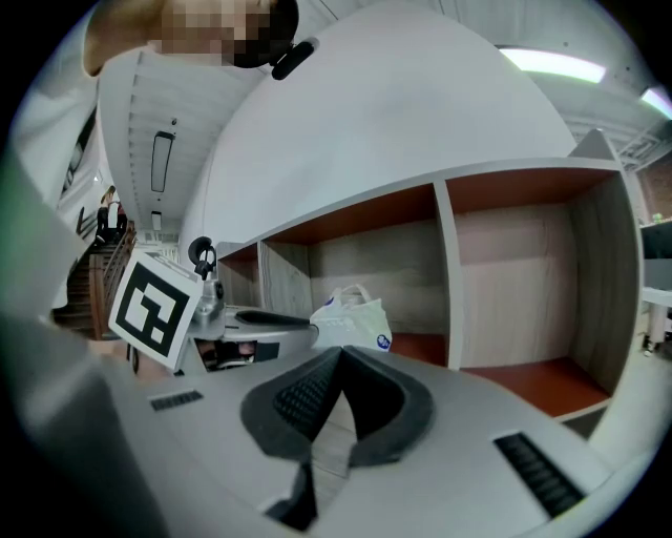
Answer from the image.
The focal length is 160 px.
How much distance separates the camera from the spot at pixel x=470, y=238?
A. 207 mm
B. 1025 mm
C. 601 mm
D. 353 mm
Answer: A
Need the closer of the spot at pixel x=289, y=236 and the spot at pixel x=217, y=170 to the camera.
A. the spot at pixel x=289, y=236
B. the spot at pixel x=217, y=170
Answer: A
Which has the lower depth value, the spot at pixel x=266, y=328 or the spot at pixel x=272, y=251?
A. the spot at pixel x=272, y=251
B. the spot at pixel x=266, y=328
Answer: B
